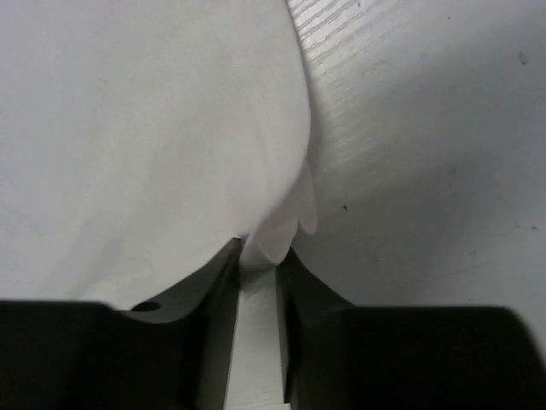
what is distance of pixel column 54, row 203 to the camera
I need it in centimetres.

16.9

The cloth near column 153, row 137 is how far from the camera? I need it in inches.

5.5

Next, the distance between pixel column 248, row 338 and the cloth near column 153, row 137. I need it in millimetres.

108

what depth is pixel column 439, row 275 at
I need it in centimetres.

13.6

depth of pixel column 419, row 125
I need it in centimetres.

11.8

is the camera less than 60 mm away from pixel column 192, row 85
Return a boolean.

false

